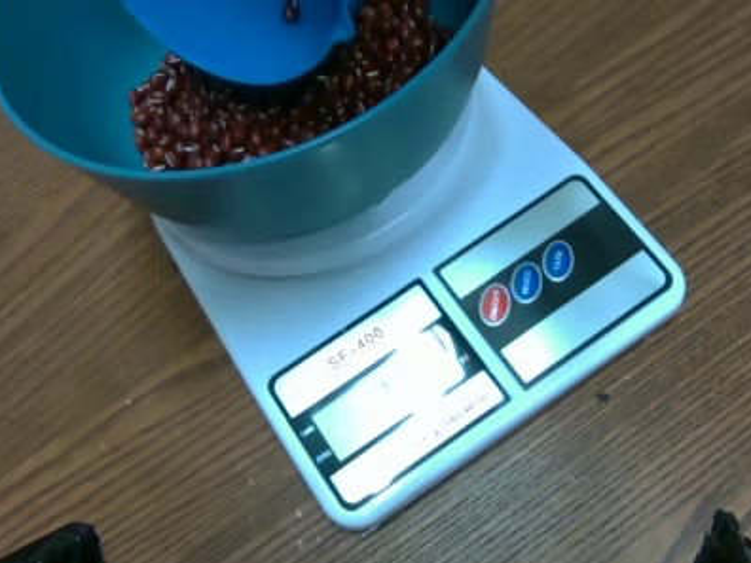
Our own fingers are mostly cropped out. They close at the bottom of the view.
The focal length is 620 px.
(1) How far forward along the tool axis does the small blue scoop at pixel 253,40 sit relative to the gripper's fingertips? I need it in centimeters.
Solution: 15.4 centimeters.
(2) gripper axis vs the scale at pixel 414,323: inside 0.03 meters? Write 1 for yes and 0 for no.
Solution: 1
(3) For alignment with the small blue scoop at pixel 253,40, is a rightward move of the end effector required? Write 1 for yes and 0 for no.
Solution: 0
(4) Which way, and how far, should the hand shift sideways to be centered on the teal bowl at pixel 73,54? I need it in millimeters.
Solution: 123 millimeters to the left.
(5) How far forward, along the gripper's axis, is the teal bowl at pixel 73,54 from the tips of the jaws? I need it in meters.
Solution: 0.176 meters.
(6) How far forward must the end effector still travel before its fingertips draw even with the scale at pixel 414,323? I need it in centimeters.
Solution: 13.3 centimeters.
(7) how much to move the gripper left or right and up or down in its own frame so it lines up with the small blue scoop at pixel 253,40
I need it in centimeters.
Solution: 5.1 centimeters to the left / 7.3 centimeters up.
